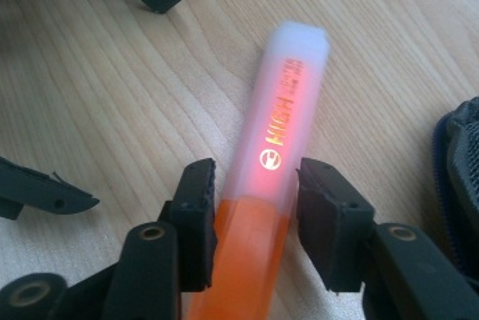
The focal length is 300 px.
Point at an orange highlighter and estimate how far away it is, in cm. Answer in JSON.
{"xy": [230, 308], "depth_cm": 7.7}
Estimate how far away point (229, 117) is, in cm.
12.4
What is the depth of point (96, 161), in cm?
11.6
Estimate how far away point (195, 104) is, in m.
0.12
